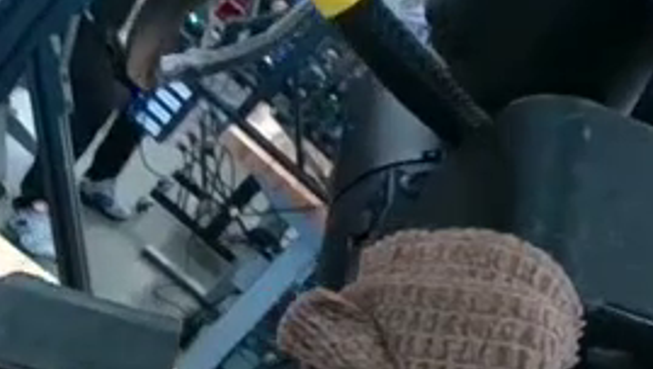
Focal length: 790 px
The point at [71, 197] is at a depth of 65.5 centimeters.
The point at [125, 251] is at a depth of 303.3 centimeters.
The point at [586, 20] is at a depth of 16.2 centimeters.
